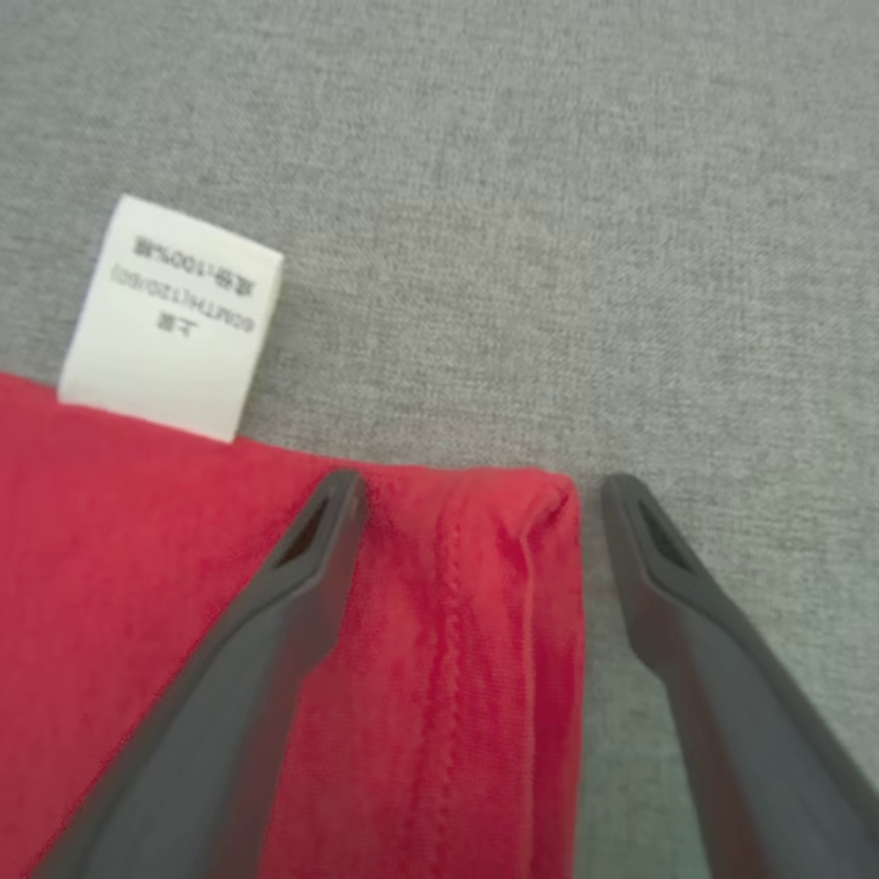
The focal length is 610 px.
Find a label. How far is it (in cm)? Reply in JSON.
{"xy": [147, 370], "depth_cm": 8.9}
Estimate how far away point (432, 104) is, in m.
0.120
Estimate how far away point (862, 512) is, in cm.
10.0
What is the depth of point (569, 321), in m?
0.106
